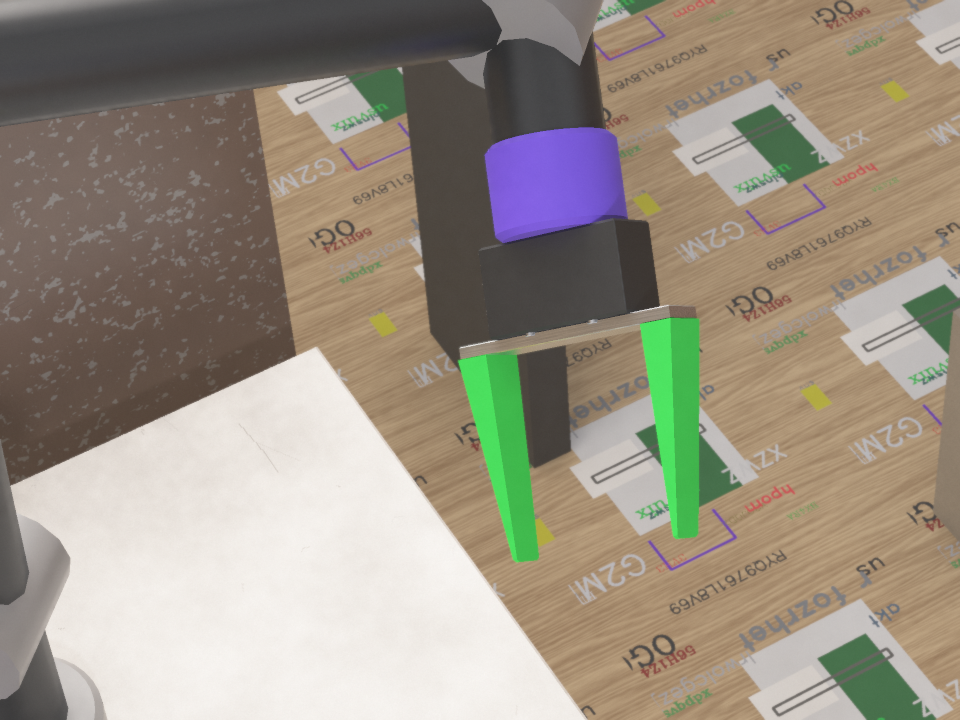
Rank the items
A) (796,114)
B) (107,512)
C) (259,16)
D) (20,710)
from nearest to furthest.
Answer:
(259,16) → (20,710) → (107,512) → (796,114)

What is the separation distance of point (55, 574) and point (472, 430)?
140.9 cm

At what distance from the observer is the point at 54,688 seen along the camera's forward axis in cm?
147.4

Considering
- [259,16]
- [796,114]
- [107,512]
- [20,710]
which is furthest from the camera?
[796,114]

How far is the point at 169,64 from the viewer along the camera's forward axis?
1185 millimetres

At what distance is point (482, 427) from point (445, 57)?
169 mm

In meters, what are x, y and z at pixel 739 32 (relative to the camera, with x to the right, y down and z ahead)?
(0.294, -0.371, 3.187)

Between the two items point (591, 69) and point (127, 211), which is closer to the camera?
point (591, 69)

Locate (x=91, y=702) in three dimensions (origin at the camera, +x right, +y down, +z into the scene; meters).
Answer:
(-0.208, 0.184, 1.509)

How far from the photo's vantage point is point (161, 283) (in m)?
1.711

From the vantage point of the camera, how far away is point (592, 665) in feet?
8.614

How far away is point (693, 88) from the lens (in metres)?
3.131

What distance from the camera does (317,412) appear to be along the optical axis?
1.681 metres

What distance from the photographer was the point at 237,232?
5.627ft

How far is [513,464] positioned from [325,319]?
5.451ft

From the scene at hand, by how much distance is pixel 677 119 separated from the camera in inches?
122.05

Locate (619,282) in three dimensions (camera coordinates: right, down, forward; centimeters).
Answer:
(6.1, -3.4, 123.6)

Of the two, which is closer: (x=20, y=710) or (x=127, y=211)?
(x=20, y=710)

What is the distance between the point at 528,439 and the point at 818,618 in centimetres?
33.6

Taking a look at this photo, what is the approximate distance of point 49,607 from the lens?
142.6 cm

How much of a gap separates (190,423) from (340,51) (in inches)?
19.86

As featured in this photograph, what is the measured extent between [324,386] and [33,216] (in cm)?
20.5

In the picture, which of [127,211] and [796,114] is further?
[796,114]
